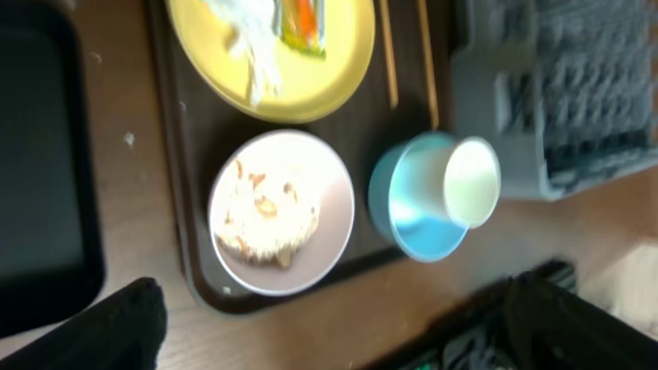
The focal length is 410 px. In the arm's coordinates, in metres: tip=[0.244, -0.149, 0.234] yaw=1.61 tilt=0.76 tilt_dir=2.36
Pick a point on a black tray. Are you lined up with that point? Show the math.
Black tray: pixel (13, 246)
Where the gripper would land, going straight down: (137, 205)
Offset right in the picture ≈ -0.070 m
Offset up in the picture ≈ -0.022 m
Picture right, in the arm's axes = (cos(yaw), sin(yaw)) = (cos(1.61), sin(1.61)) = (-0.039, 0.999)
Picture up, in the arm's axes = (-sin(yaw), cos(yaw)) = (-0.999, -0.039)
Move = offset right * picture right + offset up * picture up = -0.070 * (-0.039, 0.999) + (-0.022) * (-0.999, -0.039) = (0.025, -0.069) m
Goal = tip + move = (0.244, -0.149) + (0.025, -0.069) = (0.269, -0.218) m
Distance to move = sqrt(0.025^2 + (-0.069)^2) = 0.073 m
Lined up (within 0.02 m)? 0.073 >= 0.02, so no
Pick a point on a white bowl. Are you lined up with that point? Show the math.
White bowl: pixel (282, 148)
Where the gripper would land, going straight down: (137, 205)
Offset right in the picture ≈ 0.099 m
Offset up in the picture ≈ 0.043 m
Picture right, in the arm's axes = (cos(yaw), sin(yaw)) = (cos(1.61), sin(1.61)) = (-0.039, 0.999)
Picture up, in the arm's axes = (-sin(yaw), cos(yaw)) = (-0.999, -0.039)
Move = offset right * picture right + offset up * picture up = 0.099 * (-0.039, 0.999) + 0.043 * (-0.999, -0.039) = (-0.047, 0.097) m
Goal = tip + move = (0.244, -0.149) + (-0.047, 0.097) = (0.197, -0.052) m
Distance to move = sqrt((-0.047)^2 + 0.097^2) = 0.108 m
Lined up (within 0.02 m)? 0.108 >= 0.02, so no
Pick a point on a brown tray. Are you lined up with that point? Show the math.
Brown tray: pixel (395, 107)
Where the gripper would land, going straight down: (137, 205)
Offset right in the picture ≈ 0.242 m
Offset up in the picture ≈ 0.092 m
Picture right, in the arm's axes = (cos(yaw), sin(yaw)) = (cos(1.61), sin(1.61)) = (-0.039, 0.999)
Picture up, in the arm's axes = (-sin(yaw), cos(yaw)) = (-0.999, -0.039)
Move = offset right * picture right + offset up * picture up = 0.242 * (-0.039, 0.999) + 0.092 * (-0.999, -0.039) = (-0.101, 0.238) m
Goal = tip + move = (0.244, -0.149) + (-0.101, 0.238) = (0.143, 0.089) m
Distance to move = sqrt((-0.101)^2 + 0.238^2) = 0.259 m
Lined up (within 0.02 m)? 0.259 >= 0.02, so no
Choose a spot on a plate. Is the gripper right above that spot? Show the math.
Plate: pixel (319, 80)
Where the gripper would land, going straight down: (137, 205)
Offset right in the picture ≈ 0.148 m
Offset up in the picture ≈ 0.107 m
Picture right, in the arm's axes = (cos(yaw), sin(yaw)) = (cos(1.61), sin(1.61)) = (-0.039, 0.999)
Picture up, in the arm's axes = (-sin(yaw), cos(yaw)) = (-0.999, -0.039)
Move = offset right * picture right + offset up * picture up = 0.148 * (-0.039, 0.999) + 0.107 * (-0.999, -0.039) = (-0.113, 0.144) m
Goal = tip + move = (0.244, -0.149) + (-0.113, 0.144) = (0.131, -0.005) m
Distance to move = sqrt((-0.113)^2 + 0.144^2) = 0.183 m
Lined up (within 0.02 m)? 0.183 >= 0.02, so no
